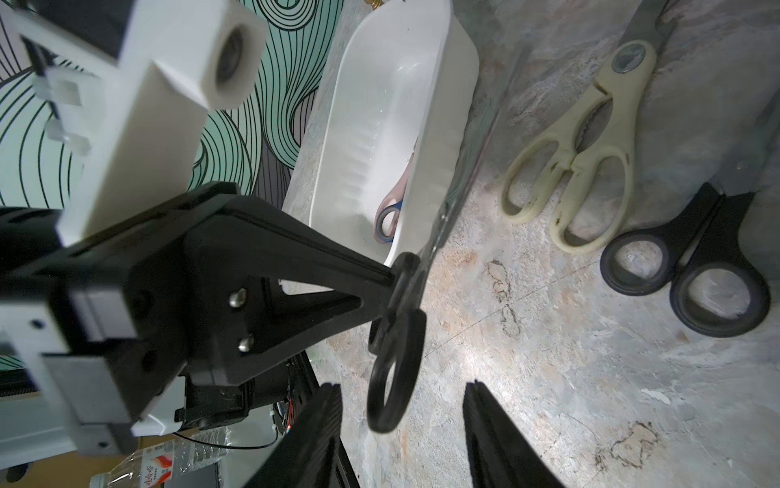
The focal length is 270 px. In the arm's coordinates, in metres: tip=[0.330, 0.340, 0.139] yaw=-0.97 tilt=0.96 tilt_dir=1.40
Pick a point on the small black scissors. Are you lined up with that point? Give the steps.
Small black scissors: at (713, 214)
Spot straight below the gripper: (398, 397)
Error right in the picture ≈ 0.087 m
Error up in the picture ≈ 0.068 m
Picture right, in the arm's axes = (cos(yaw), sin(yaw)) = (cos(-0.97), sin(-0.97)) = (0.565, -0.825)
Picture up, in the arm's axes = (-sin(yaw), cos(yaw)) = (0.825, 0.565)
Move = error right · picture right + error up · picture up = 0.087 · (0.565, -0.825) + 0.068 · (0.825, 0.565) = (0.105, -0.033) m
Target = tip + move = (0.330, 0.340) + (0.105, -0.033) = (0.435, 0.307) m
Distance to move = √(0.105² + (-0.033)²) = 0.110 m
Lined up (within 0.02 m)? 0.110 ≥ 0.02, so no
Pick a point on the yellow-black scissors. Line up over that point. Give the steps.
Yellow-black scissors: at (624, 73)
Spot straight below the gripper: (398, 397)
Error right in the picture ≈ 0.061 m
Error up in the picture ≈ 0.152 m
Picture right, in the arm's axes = (cos(yaw), sin(yaw)) = (cos(-0.97), sin(-0.97)) = (0.565, -0.825)
Picture up, in the arm's axes = (-sin(yaw), cos(yaw)) = (0.825, 0.565)
Move = error right · picture right + error up · picture up = 0.061 · (0.565, -0.825) + 0.152 · (0.825, 0.565) = (0.160, 0.036) m
Target = tip + move = (0.330, 0.340) + (0.160, 0.036) = (0.490, 0.376) m
Distance to move = √(0.160² + 0.036²) = 0.164 m
Lined up already (within 0.02 m)? 0.164 ≥ 0.02, so no
